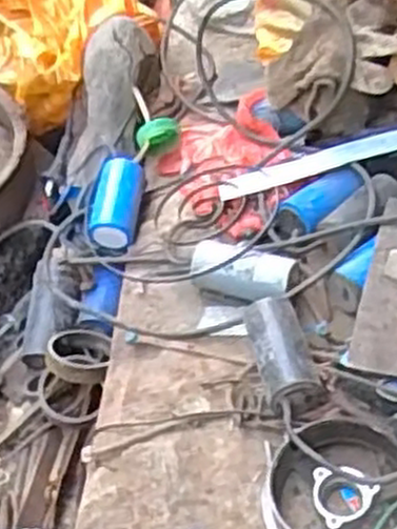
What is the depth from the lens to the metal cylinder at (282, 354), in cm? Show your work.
Opposite edges: (259, 299), (302, 411)
Physical size across the line of sight ~ 10.9 cm
Size in pixels = sqrt((302 - 259)**2 + (411 - 299)**2) = 120 px
Focal length ~ 840 px
Depth = focal length * physical size / size in pixels = 840 * 10.9 / 120 = 76.3 cm
